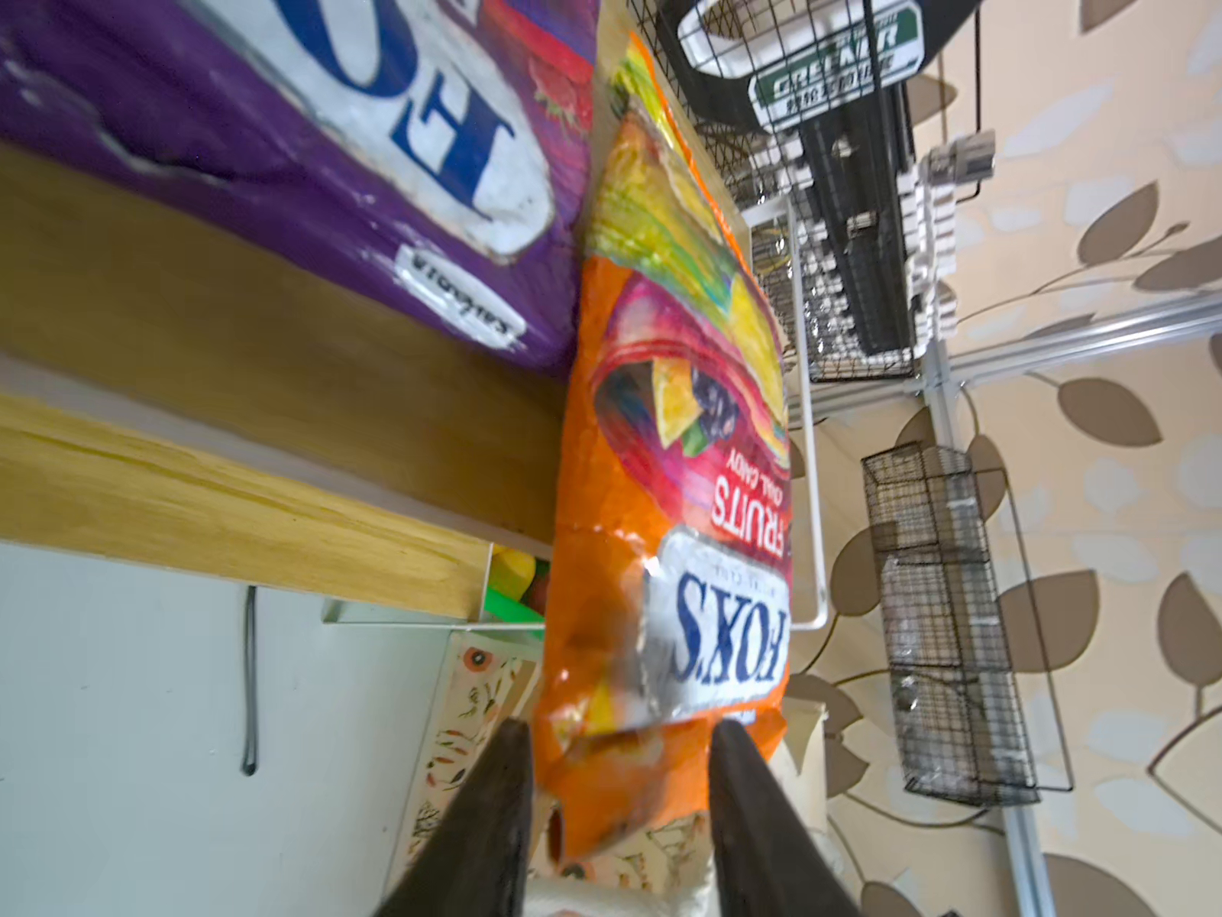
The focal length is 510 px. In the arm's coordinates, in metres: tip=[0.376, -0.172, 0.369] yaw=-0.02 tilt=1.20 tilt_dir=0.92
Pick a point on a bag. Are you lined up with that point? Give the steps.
Bag: pixel (673, 558)
Going straight down, the gripper lands at: (620, 755)
Offset right in the image ≈ -0.007 m, after correcting for the viewing angle (in raw pixels, the point is right of the landing spot)
Offset up in the image ≈ 0.031 m
Image right, in the arm's axes = (cos(yaw), sin(yaw)) = (cos(-0.02), sin(-0.02)) = (1.000, -0.020)
Image up, in the arm's axes = (-sin(yaw), cos(yaw)) = (0.020, 1.000)
Move = offset right · image right + offset up · image up = -0.007 · (1.000, -0.020) + 0.031 · (0.020, 1.000) = (-0.006, 0.031) m
Goal = tip + move = (0.376, -0.172) + (-0.006, 0.031) = (0.370, -0.141) m
Length of the move = √((-0.006)² + 0.031²) = 0.032 m
Lined up (within 0.02 m)? 0.032 ≥ 0.02, so no
